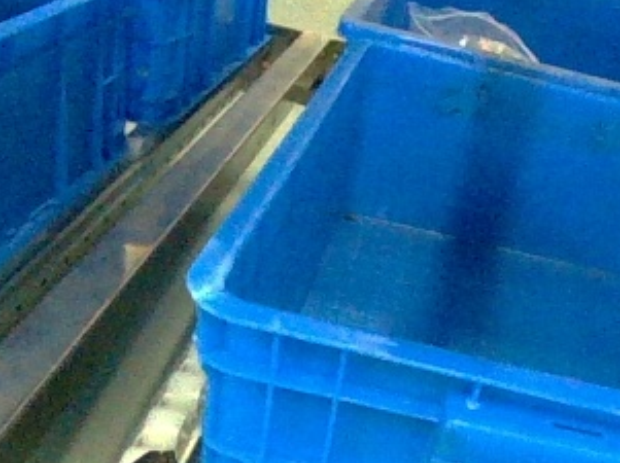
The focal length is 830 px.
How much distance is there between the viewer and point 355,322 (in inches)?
24.08

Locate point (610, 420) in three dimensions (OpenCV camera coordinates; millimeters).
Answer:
(113, 72, 296)

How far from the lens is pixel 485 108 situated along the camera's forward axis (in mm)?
678

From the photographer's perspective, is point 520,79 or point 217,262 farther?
point 520,79

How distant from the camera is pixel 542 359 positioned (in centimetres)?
60.3

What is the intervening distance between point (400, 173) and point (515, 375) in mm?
428

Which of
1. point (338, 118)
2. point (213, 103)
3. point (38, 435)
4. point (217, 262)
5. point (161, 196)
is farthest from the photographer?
point (213, 103)

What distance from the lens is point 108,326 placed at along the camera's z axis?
565mm

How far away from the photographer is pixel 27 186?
0.629 m

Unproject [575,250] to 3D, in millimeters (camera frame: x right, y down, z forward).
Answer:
(235, 16, 709)

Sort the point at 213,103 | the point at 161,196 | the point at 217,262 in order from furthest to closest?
1. the point at 213,103
2. the point at 161,196
3. the point at 217,262

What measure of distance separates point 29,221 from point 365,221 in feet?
0.878

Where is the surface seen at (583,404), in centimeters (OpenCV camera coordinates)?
(10.1, 6.4, 29.3)

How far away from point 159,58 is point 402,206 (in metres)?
0.260

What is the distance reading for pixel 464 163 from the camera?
701mm

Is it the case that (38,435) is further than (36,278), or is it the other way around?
(36,278)

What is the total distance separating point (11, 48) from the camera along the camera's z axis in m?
0.563

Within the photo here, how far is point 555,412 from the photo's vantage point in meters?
0.299

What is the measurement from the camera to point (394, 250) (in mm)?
704

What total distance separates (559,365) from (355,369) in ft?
1.096

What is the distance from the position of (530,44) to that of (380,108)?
1.365ft

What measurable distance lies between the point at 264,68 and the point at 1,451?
0.668 metres
